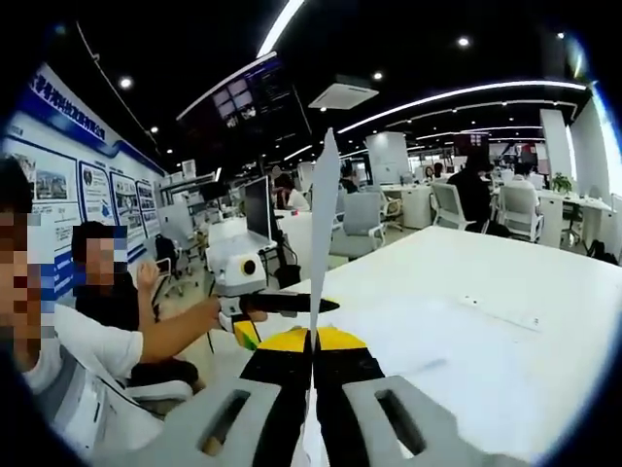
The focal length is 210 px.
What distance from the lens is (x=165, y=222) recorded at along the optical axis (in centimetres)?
356.2

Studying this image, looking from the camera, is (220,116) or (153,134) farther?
(153,134)

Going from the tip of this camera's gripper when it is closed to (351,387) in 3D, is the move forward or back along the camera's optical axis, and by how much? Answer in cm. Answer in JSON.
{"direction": "back", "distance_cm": 6.0}

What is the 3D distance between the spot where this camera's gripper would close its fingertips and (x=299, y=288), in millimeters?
568

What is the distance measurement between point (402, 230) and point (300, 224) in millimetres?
2340

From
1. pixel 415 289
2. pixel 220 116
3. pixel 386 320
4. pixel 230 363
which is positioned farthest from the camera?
pixel 220 116

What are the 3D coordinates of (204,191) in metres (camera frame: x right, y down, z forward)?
(-2.406, -1.023, 4.104)

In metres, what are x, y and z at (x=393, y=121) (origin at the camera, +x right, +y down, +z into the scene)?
(2.287, -3.221, 4.735)

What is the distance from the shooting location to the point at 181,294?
2453 millimetres

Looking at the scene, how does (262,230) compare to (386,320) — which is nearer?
(386,320)

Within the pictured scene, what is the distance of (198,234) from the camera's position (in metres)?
3.76

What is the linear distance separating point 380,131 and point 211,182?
4579 millimetres

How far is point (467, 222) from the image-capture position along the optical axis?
4.712 feet

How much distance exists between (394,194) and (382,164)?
1756mm

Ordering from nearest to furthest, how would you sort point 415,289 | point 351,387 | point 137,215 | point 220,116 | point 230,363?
point 351,387 → point 230,363 → point 415,289 → point 220,116 → point 137,215

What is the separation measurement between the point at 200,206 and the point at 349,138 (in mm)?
4216

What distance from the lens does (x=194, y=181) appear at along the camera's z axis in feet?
13.89

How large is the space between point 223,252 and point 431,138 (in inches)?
240.06

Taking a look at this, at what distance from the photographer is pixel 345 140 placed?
16.313ft

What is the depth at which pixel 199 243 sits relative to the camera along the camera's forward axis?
12.101 ft

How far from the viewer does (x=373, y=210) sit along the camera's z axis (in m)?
2.14

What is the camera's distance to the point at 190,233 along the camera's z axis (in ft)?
12.71

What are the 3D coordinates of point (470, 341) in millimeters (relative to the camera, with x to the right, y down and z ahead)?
(324, 214, 278)

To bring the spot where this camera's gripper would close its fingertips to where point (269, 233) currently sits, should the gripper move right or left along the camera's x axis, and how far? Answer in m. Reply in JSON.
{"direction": "left", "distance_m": 0.159}

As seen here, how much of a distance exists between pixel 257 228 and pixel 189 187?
15.923 ft

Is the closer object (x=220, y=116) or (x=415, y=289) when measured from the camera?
(x=415, y=289)

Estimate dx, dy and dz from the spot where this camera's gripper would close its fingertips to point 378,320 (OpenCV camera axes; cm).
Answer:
(14.9, 14.5, 31.3)
